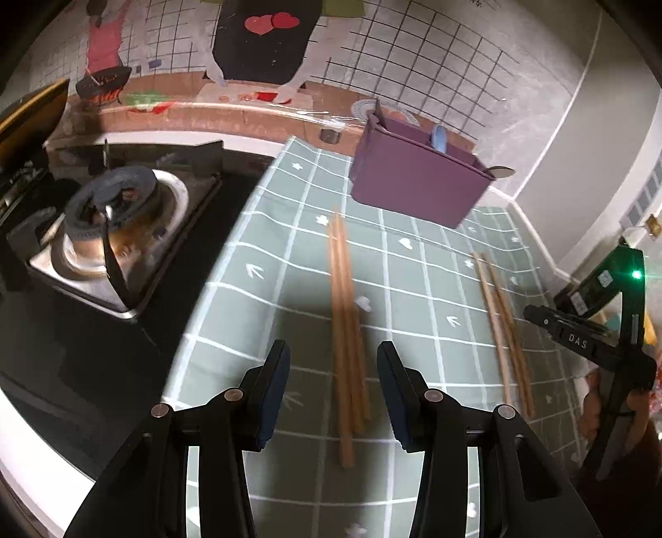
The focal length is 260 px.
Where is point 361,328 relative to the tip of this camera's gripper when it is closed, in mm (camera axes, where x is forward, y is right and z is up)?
(77, 25, -6)

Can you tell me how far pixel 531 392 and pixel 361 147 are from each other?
371 millimetres

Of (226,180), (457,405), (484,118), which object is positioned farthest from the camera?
(484,118)

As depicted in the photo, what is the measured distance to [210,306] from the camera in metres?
0.171

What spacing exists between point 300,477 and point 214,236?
0.692ft

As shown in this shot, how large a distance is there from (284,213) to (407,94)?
0.935ft

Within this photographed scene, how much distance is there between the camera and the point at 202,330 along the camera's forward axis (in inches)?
6.20

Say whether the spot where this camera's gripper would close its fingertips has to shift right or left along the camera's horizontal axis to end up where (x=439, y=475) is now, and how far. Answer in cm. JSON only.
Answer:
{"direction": "right", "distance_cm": 2.6}

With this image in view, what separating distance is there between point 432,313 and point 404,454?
139 millimetres

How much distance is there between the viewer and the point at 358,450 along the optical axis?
14.3 cm

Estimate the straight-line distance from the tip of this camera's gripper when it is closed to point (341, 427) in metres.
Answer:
0.068

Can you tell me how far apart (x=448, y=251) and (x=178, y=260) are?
311 mm

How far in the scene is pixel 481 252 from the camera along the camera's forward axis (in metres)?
0.340

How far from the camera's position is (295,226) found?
25.9 cm

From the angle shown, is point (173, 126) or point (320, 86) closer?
point (320, 86)

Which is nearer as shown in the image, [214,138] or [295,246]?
[295,246]

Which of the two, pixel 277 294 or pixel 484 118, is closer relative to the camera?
pixel 277 294

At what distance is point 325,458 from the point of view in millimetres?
136

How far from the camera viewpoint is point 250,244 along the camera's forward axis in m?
0.219

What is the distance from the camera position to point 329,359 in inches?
7.17

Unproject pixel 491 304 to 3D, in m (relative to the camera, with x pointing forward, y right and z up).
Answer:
(0.272, 0.200, -0.031)

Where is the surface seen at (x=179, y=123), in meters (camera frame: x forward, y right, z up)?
(0.341, -0.282, 0.290)

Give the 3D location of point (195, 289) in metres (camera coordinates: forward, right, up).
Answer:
(0.181, -0.108, -0.007)

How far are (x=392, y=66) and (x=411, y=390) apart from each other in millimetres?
421

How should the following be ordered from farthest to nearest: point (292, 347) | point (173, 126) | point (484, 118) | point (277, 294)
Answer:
point (173, 126)
point (484, 118)
point (277, 294)
point (292, 347)

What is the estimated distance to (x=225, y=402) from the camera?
71 mm

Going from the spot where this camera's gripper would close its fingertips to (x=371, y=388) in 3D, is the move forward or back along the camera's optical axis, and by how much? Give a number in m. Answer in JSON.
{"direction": "forward", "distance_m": 0.044}
